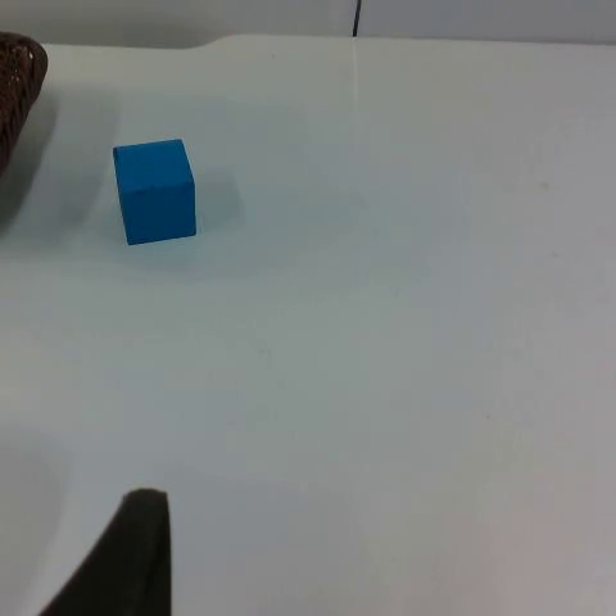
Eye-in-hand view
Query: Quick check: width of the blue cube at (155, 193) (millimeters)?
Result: Around 51 mm
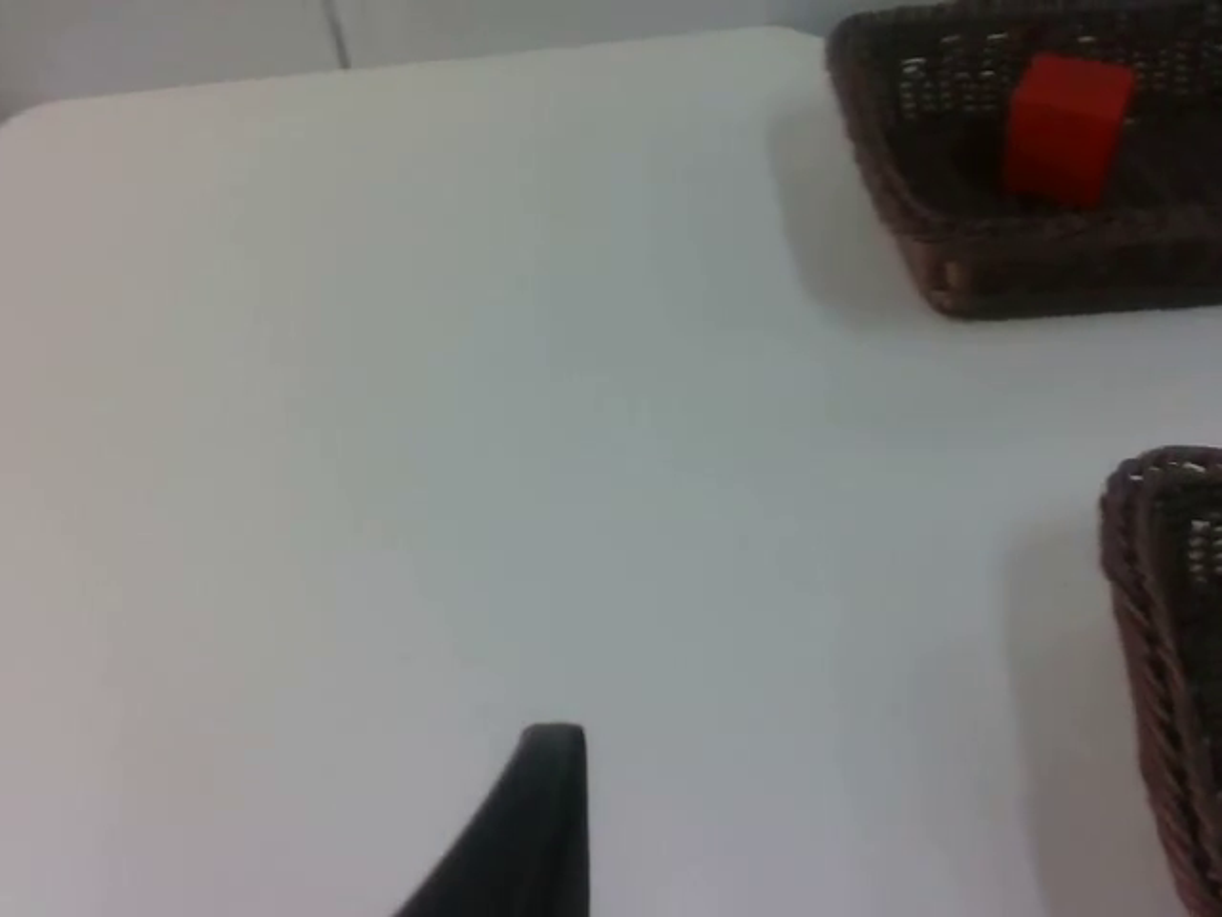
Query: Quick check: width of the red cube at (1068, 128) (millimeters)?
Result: Around 50 mm
